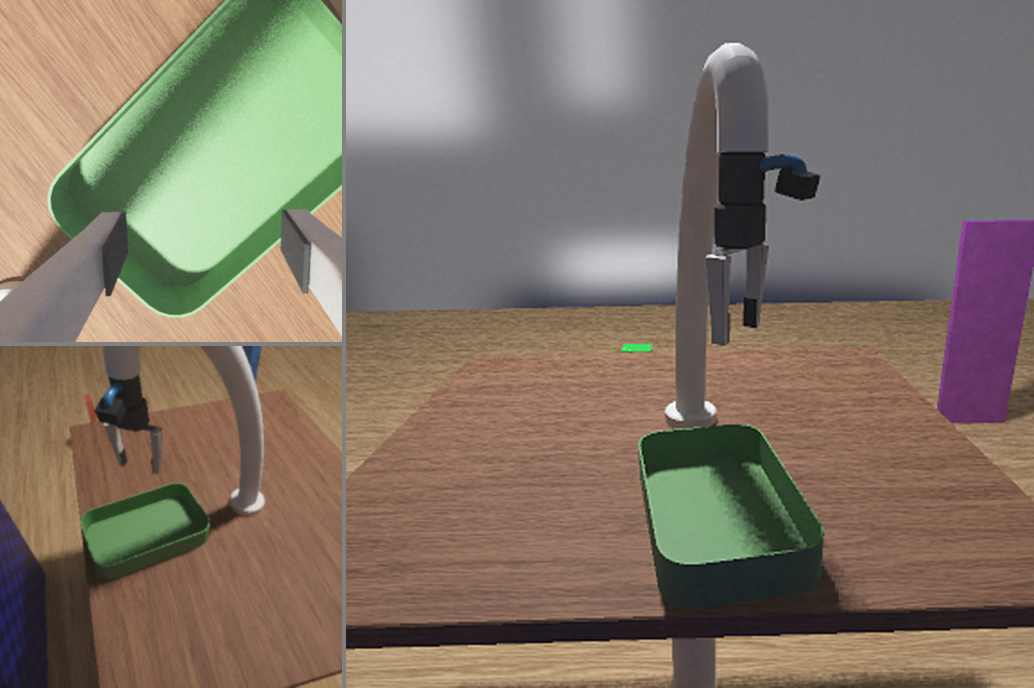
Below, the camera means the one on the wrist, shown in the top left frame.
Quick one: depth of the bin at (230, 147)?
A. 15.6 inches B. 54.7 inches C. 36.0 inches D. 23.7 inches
A
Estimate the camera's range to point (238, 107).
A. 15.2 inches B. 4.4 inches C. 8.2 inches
A
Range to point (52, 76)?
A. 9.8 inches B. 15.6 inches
B
